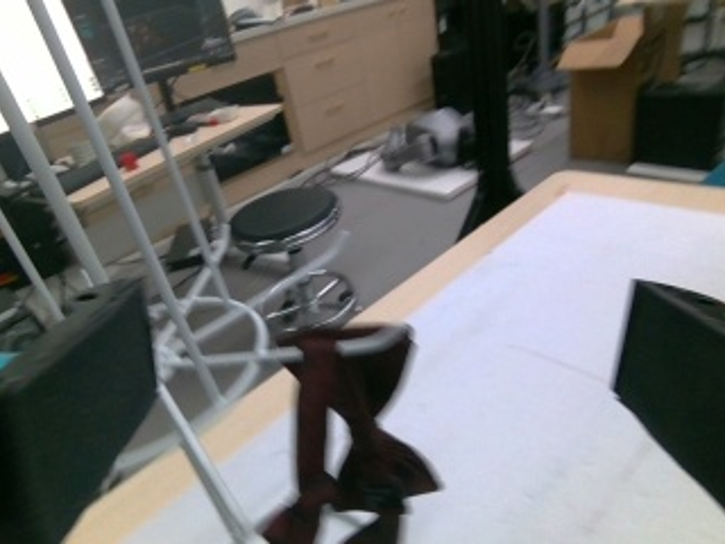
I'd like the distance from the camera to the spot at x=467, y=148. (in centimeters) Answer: 242.0 centimeters
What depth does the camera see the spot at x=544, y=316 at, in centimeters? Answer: 49.3 centimeters
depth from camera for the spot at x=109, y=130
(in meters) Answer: 1.553 meters
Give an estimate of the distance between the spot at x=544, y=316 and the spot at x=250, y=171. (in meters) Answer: 2.464 meters
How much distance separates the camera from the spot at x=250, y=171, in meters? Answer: 2.738 meters
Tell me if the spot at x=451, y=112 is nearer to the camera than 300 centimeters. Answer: yes
